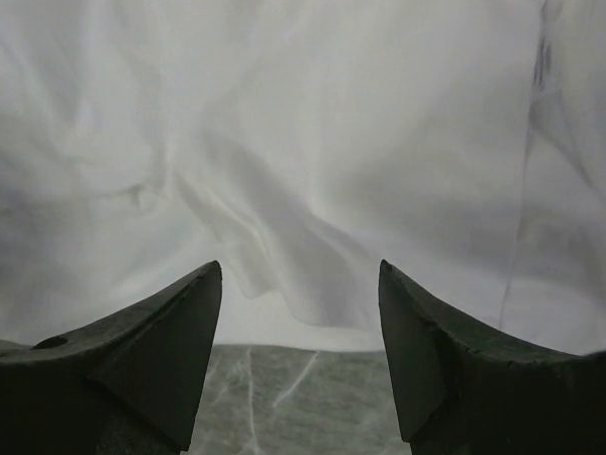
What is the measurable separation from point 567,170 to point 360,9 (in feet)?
0.380

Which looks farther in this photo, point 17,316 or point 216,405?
point 17,316

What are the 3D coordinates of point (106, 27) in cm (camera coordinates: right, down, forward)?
(-10.8, -10.9, 21.6)

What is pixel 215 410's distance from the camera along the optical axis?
29.3 centimetres

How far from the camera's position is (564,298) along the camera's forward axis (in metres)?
0.188

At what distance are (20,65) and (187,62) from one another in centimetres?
11.8

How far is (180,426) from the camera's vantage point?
0.105m

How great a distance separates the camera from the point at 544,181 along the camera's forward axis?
17.4cm

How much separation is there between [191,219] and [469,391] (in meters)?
0.203

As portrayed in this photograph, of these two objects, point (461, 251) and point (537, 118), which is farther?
point (461, 251)

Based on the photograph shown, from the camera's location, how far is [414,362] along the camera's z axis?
94 millimetres

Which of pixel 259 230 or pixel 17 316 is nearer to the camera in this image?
pixel 259 230

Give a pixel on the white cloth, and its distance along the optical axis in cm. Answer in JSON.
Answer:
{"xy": [314, 134], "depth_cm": 20.0}

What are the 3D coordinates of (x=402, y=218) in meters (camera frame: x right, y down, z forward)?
(0.051, -0.004, 0.200)

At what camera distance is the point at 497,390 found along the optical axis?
5.1cm

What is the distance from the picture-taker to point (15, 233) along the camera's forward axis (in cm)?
29.5

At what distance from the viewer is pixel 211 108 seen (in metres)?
0.213

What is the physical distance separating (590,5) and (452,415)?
16.6 centimetres
